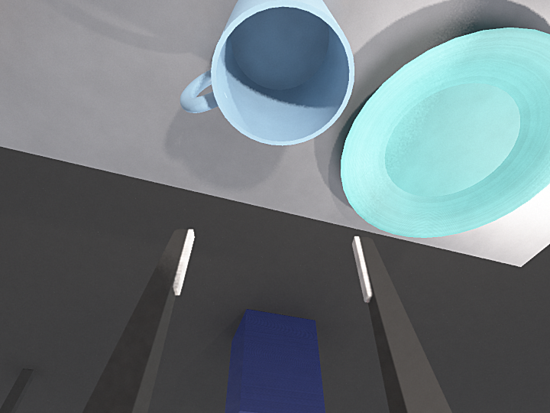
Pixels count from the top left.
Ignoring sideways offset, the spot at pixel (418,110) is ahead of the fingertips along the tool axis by 20.2 centimetres.
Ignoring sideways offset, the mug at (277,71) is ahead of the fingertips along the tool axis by 20.1 centimetres.
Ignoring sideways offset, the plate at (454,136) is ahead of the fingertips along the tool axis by 20.1 centimetres.
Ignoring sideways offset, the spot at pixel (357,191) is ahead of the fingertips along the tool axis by 18.4 centimetres.
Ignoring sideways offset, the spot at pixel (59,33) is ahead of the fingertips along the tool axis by 20.4 centimetres.
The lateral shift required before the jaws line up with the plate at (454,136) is 17.4 centimetres right.
